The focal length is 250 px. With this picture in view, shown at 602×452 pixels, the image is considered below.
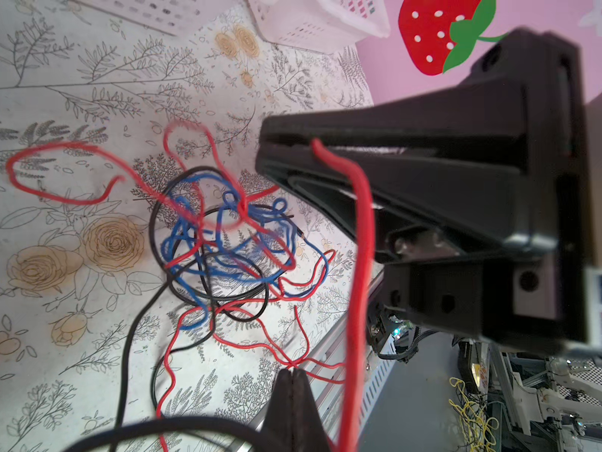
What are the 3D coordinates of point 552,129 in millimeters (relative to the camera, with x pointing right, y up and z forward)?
(75, 27, 80)

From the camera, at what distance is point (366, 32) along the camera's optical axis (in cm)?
37.3

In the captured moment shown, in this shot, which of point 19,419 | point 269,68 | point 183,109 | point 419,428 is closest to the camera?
point 19,419

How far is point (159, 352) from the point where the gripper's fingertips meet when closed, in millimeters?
143

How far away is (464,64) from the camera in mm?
554

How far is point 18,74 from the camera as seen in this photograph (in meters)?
0.16

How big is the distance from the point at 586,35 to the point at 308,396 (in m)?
0.69

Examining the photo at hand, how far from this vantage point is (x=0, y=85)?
15.5 centimetres

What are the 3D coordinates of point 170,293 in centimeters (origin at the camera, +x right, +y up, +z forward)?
(-10.6, -5.1, 19.9)

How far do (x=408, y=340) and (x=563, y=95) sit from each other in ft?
1.53

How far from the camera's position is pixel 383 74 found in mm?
650

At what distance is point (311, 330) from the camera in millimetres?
306

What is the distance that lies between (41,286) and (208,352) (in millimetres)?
122

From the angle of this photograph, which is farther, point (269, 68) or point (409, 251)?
point (269, 68)

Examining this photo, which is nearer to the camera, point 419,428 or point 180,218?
point 180,218

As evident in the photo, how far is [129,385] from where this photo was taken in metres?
0.17

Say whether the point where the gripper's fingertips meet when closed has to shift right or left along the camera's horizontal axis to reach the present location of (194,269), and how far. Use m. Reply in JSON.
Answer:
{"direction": "left", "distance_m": 0.089}

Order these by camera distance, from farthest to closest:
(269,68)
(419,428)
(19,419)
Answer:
(419,428), (269,68), (19,419)

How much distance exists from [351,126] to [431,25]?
2.195ft

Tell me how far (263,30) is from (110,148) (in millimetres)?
260

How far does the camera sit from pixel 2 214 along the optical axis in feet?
0.47

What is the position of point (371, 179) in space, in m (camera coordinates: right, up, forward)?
(0.021, 0.013, 0.076)

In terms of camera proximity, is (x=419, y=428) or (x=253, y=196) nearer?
(x=253, y=196)

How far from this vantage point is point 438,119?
7.9 centimetres

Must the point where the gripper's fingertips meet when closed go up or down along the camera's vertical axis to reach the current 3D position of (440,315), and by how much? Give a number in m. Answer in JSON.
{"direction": "up", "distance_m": 0.020}

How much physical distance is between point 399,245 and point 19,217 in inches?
8.50

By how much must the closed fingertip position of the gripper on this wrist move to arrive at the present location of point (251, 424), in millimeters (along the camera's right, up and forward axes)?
(-10, 2, -21)
